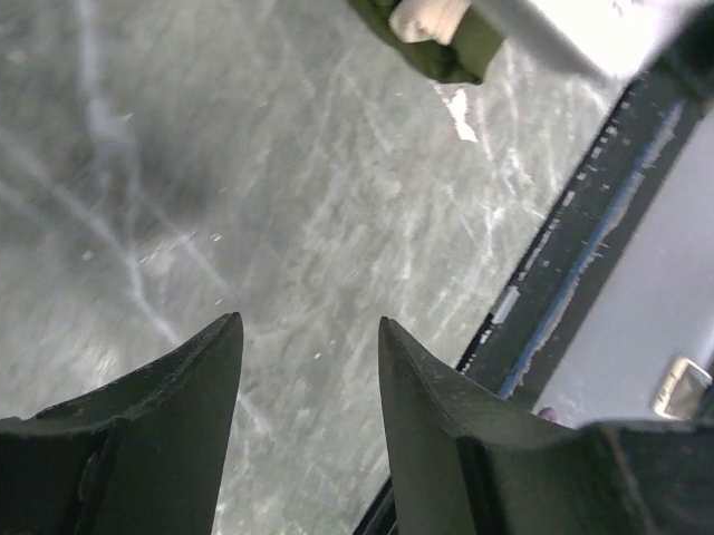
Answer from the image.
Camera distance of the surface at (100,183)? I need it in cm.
16.7 cm

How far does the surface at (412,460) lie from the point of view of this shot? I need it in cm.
8.8 cm

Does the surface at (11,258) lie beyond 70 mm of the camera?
yes

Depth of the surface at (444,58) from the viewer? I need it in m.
0.221 m

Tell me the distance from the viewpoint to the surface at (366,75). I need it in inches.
8.8 in

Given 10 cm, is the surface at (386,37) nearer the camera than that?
no

